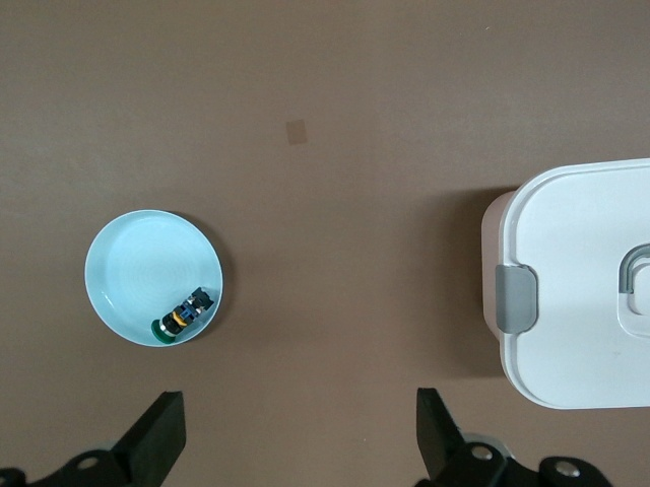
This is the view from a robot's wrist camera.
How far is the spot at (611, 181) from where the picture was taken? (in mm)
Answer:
I'd say 337 mm.
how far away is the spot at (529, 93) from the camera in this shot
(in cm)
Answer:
Its depth is about 48.2 cm.
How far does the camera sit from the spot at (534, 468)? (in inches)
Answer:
Estimated at 21.3 in.
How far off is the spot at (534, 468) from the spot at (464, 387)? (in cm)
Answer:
Roughly 15.1 cm in a straight line.
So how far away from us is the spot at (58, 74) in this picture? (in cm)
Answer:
That's 50.7 cm.
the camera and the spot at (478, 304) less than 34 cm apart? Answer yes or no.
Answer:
No.
